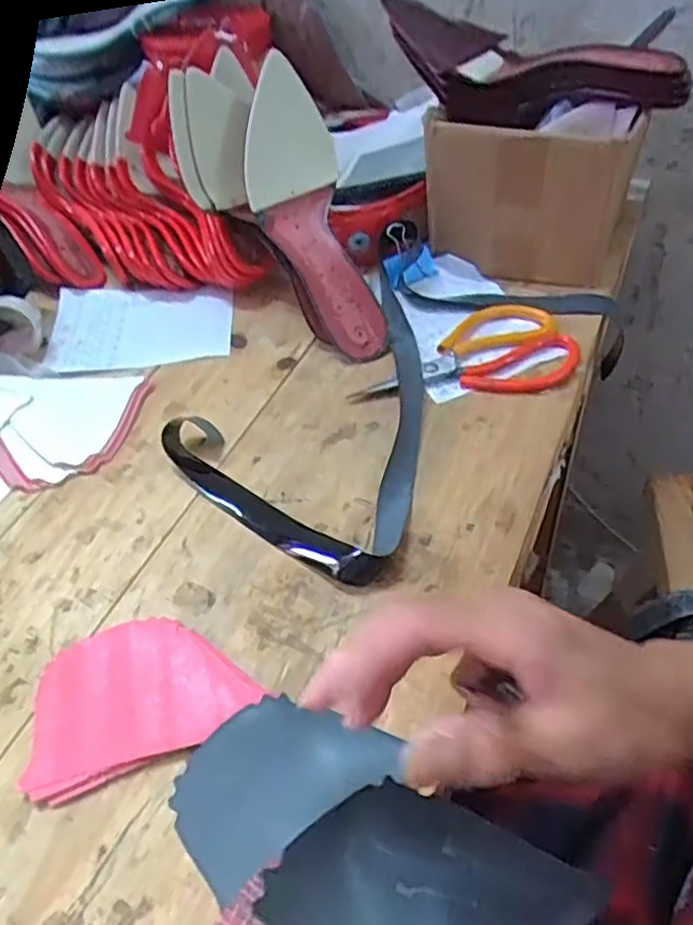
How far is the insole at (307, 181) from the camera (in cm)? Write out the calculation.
Opposite edges: (271, 48), (362, 362)
Physical span: about 29.6 cm
Span in the image = sqrt((362 - 271)^2 + (362 - 48)^2) = 327 px
Focal length: about 690 px
Distance = focal length * physical span / span in the image = 690 * 29.6 / 327 = 62.5 cm
